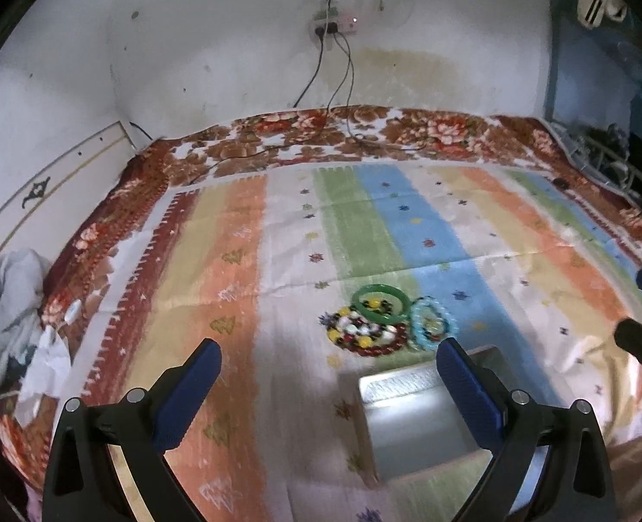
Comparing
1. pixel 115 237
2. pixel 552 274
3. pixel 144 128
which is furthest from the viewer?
pixel 144 128

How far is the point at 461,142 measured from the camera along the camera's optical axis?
0.834 metres

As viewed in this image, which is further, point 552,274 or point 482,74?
point 482,74

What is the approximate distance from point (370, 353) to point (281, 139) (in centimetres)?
78.9

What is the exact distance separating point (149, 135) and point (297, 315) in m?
1.170

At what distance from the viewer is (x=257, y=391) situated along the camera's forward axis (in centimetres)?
24.9

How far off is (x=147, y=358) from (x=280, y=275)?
0.228 m

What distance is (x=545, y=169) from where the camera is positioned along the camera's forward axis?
2.424ft

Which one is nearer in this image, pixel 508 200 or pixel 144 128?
pixel 508 200

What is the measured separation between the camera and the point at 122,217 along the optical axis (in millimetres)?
563

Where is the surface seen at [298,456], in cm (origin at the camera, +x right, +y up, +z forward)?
(-2.2, -17.9, 19.5)

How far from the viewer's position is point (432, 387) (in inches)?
9.15

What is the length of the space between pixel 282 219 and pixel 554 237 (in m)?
0.596

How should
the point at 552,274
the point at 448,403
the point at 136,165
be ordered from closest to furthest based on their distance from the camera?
the point at 448,403
the point at 552,274
the point at 136,165

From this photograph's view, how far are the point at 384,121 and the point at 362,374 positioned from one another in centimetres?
92.2

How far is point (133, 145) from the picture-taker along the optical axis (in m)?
0.877

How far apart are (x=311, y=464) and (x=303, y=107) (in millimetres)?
1129

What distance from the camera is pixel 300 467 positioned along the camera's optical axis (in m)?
0.186

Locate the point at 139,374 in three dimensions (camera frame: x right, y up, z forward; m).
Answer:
(-0.233, -0.142, 0.257)

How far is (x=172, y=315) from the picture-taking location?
33.3 cm

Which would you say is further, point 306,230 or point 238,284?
point 306,230

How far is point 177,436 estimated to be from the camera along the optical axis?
62 mm

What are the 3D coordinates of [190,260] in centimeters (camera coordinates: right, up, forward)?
(-22.8, 0.1, 42.2)
